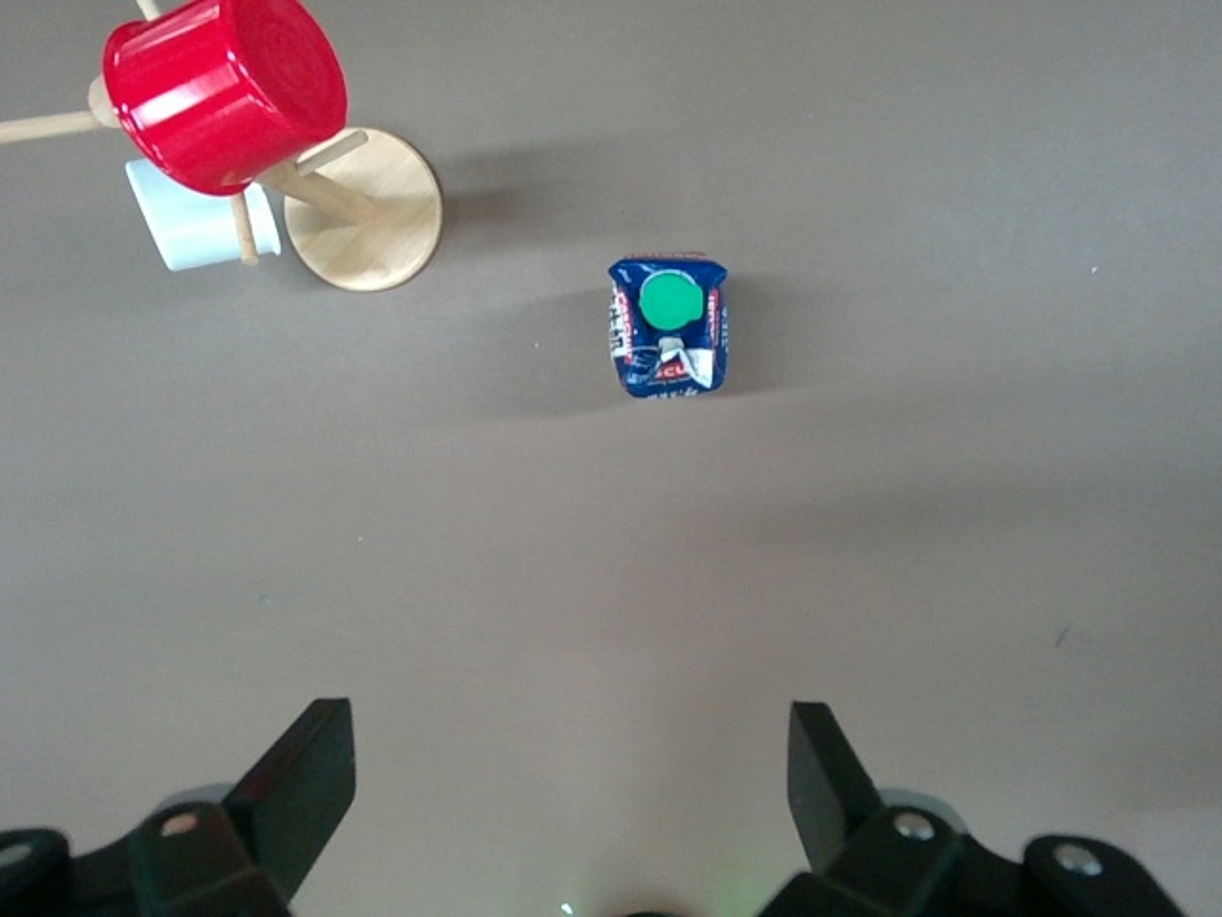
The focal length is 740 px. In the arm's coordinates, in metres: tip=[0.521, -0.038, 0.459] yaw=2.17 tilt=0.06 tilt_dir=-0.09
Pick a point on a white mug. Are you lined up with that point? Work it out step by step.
White mug: pixel (191, 218)
Where the gripper would land: (627, 464)
Error right in the image ≈ -0.240 m
Error up in the image ≈ 0.172 m
Image right, in the arm's axes = (cos(yaw), sin(yaw)) = (cos(2.17), sin(2.17)) = (-0.564, 0.826)
Image up, in the arm's axes = (-sin(yaw), cos(yaw)) = (-0.826, -0.564)
Move = error right · image right + error up · image up = -0.240 · (-0.564, 0.826) + 0.172 · (-0.826, -0.564) = (-0.007, -0.295) m
New position = tip + move = (0.521, -0.038) + (-0.007, -0.295) = (0.514, -0.333) m
Length of the move = √((-0.007)² + (-0.295)²) = 0.295 m
Lined up (within 0.02 m)? 0.295 ≥ 0.02, so no
